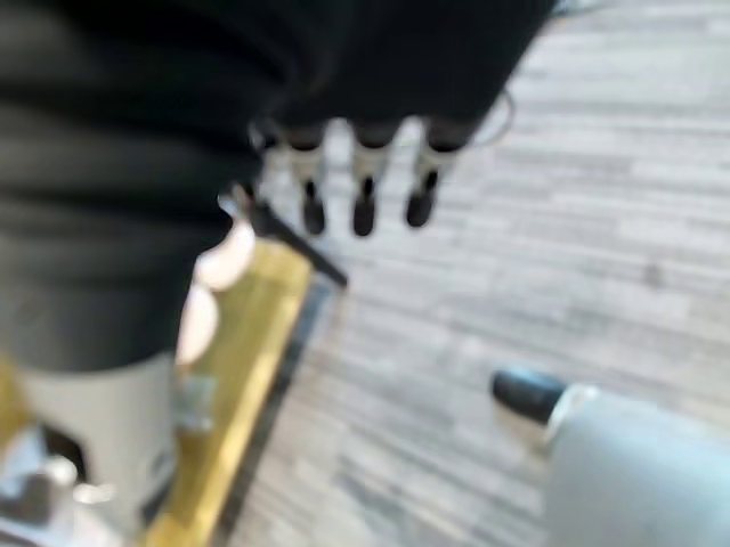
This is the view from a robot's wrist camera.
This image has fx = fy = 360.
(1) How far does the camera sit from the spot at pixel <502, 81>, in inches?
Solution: 3.3 inches
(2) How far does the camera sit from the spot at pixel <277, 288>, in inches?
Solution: 25.9 inches
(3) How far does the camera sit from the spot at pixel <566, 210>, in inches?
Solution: 23.5 inches
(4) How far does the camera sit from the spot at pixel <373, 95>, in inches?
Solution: 3.3 inches
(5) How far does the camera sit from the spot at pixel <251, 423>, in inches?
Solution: 24.1 inches
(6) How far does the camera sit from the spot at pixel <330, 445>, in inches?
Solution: 25.6 inches
